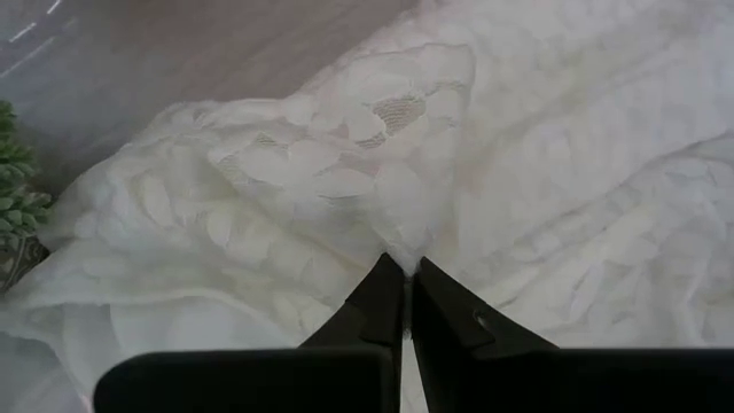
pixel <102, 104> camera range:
8 inches
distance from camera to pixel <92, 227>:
6 inches
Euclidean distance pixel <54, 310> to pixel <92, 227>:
2 inches
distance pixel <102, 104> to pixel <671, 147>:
12 inches
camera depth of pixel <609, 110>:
8 inches
